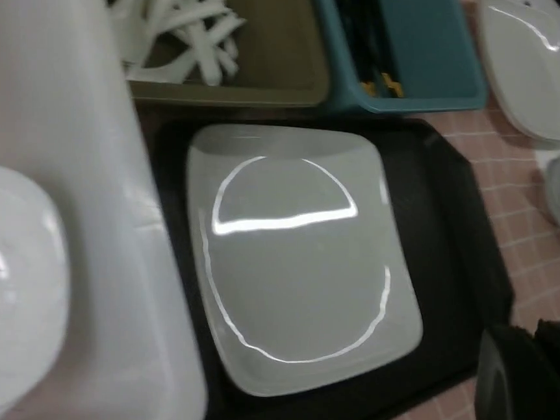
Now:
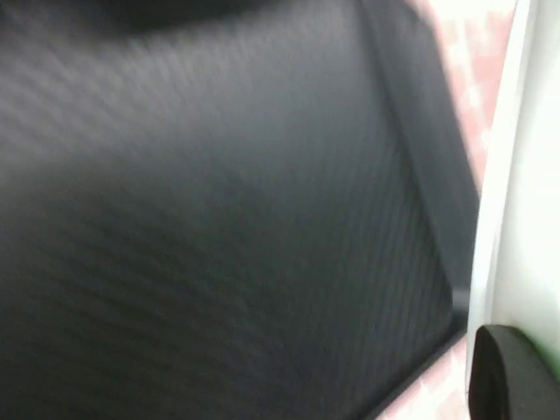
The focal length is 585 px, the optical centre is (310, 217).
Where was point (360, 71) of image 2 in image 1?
[422, 175]
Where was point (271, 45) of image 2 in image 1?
[370, 153]
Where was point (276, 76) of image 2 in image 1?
[372, 171]
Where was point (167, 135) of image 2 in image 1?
[314, 194]
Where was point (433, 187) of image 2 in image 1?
[472, 255]
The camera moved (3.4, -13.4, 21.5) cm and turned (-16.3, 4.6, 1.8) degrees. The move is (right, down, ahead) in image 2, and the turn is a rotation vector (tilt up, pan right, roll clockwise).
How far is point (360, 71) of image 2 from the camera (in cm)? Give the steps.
Same point in image 1: (422, 175)
Lens distortion: small
Without the rotation = (422, 175) rotated by (16.3, -4.6, -1.8) degrees = (375, -2)
Disparity in y = -2 - 71 = -73 px
Pixels from centre = -2 - 217 = -219 px
Depth = (focal length * move down - pixels from centre * move ahead) / disparity = (585 * (-13.4) - (-219) * 21.5) / (-73) = (-7839 - (-4708.5)) / (-73) = -3130.5 / (-73) = 42.9 cm
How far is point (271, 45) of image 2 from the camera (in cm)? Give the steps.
Same point in image 1: (370, 153)
Lens distortion: small
Without the rotation = (370, 153) rotated by (16.3, -4.6, -1.8) degrees = (320, -26)
Disparity in y = -26 - 45 = -71 px
Pixels from centre = -26 - 217 = -243 px
Depth = (focal length * move down - pixels from centre * move ahead) / disparity = (585 * (-13.4) - (-243) * 21.5) / (-71) = (-7839 - (-5224.5)) / (-71) = -2614.5 / (-71) = 36.8 cm
